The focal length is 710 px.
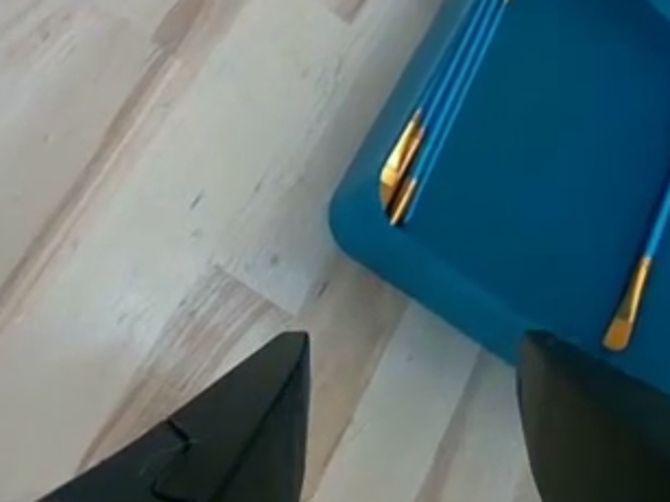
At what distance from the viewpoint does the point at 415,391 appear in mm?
314

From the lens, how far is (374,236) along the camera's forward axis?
10.45 inches

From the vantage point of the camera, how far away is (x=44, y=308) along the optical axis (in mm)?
259

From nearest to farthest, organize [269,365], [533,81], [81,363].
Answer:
[269,365], [81,363], [533,81]

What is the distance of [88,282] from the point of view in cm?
26.6

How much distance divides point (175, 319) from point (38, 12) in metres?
0.129

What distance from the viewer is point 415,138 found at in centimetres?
32.3

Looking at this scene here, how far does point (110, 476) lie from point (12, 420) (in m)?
0.213

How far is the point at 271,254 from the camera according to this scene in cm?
29.6

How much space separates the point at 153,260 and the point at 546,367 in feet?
0.682

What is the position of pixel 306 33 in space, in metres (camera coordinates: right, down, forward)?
(-0.012, -0.097, 0.315)

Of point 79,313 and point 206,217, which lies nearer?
point 79,313

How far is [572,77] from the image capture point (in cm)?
37.2

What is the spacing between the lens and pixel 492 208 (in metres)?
0.341

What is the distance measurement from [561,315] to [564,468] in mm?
274

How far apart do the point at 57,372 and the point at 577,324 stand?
0.241m

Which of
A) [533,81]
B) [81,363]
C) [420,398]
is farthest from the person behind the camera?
[533,81]

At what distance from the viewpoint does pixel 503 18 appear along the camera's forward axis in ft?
1.175

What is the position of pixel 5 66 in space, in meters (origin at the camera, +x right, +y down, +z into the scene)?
(-0.123, -0.069, 0.264)

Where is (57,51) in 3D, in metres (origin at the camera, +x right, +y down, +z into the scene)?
(-0.106, -0.077, 0.272)

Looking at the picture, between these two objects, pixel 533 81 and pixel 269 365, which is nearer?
pixel 269 365

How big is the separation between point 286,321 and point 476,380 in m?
0.096

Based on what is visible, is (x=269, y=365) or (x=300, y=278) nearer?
(x=269, y=365)
